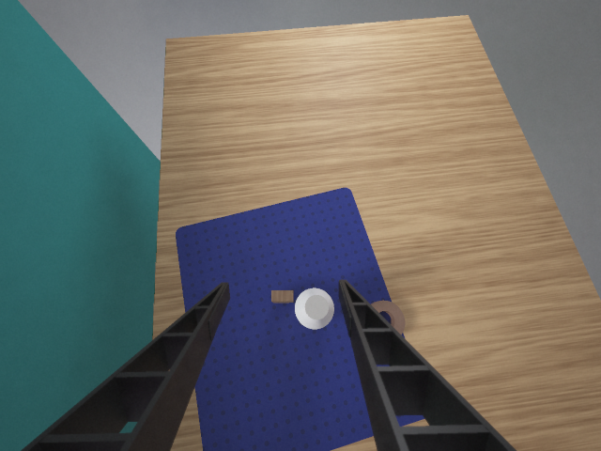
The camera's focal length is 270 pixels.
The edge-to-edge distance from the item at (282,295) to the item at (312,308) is 0.5 cm.
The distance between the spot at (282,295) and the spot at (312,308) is 11.6 cm.
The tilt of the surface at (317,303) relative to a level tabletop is 0 degrees.
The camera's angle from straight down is 19 degrees.
